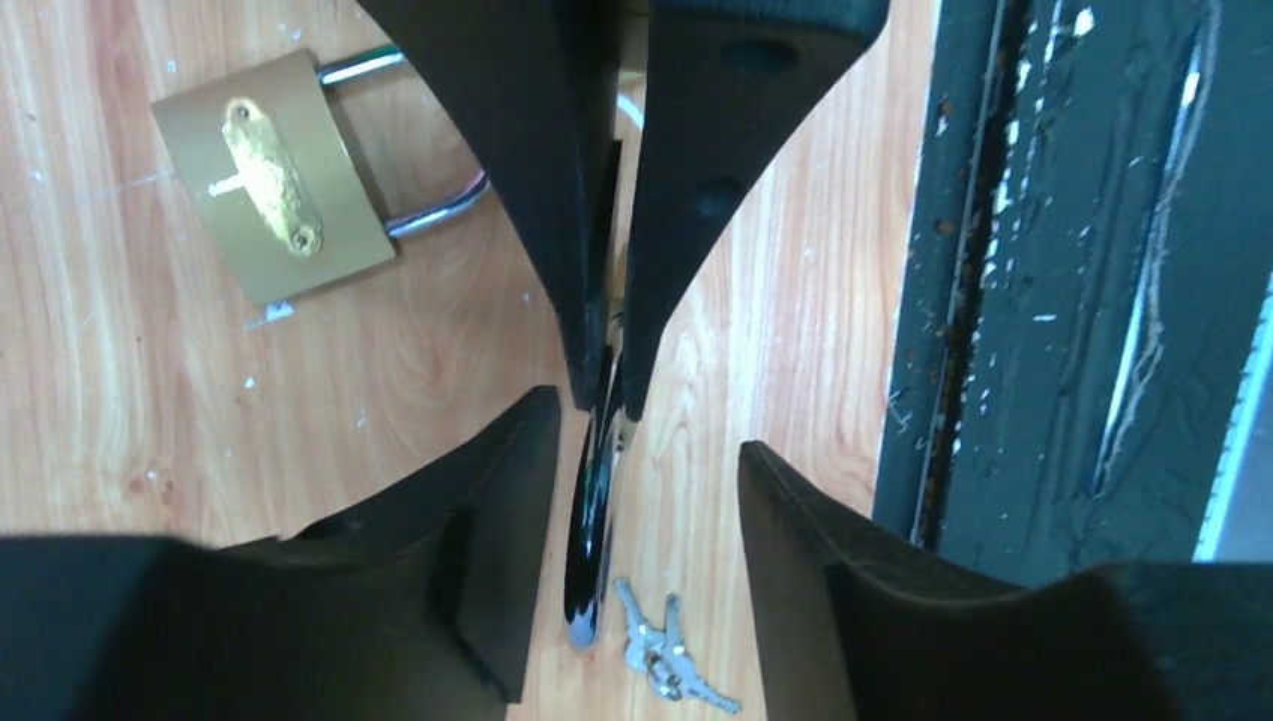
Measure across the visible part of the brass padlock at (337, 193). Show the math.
Physical size ≈ 6.6 cm
Edge pixels: (284, 56), (367, 268)
Size in the image = sqrt((367 - 284)^2 + (268 - 56)^2) = 228 px
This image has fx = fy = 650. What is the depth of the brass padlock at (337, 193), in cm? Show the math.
Distance from the camera = focal length * physical size / size in the image = 650 * 6.6 / 228 = 18.8 cm
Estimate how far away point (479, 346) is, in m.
0.232
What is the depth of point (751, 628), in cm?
27.0
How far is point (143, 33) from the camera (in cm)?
19.8
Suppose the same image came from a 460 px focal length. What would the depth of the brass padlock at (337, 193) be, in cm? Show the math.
Distance from the camera = focal length * physical size / size in the image = 460 * 6.6 / 228 = 13.3 cm
